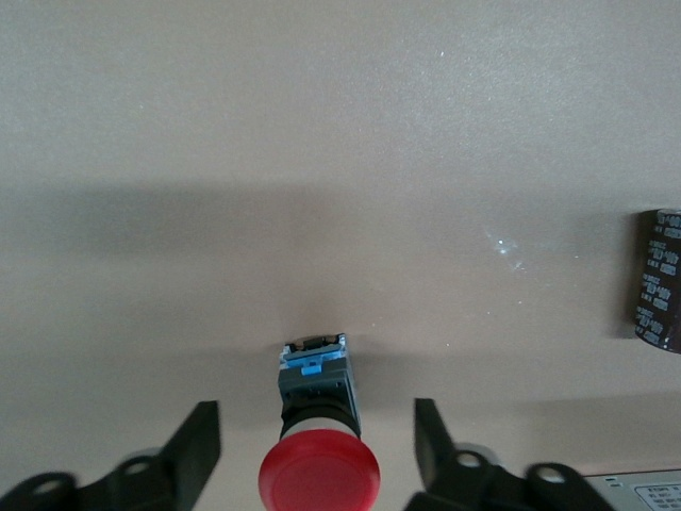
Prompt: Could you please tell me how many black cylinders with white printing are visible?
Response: There is one black cylinder with white printing.

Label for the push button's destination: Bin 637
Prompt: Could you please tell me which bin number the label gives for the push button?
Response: Bin 637

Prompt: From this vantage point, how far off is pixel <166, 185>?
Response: 172 millimetres

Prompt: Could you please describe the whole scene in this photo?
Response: A red push button with a dark body and blue parts lies on a plain, light grey surface, with black gripper fingers at the bottom of the view. A black cylinder with white printing is partly visible at the right edge. Part of a grey item with a printed label shows in the bottom right corner.

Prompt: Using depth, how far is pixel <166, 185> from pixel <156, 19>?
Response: 63 millimetres

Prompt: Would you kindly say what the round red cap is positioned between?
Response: The round red cap is between the black gripper fingers.

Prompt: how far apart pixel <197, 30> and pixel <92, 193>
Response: 79 millimetres

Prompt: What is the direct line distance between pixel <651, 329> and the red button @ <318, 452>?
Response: 163 millimetres

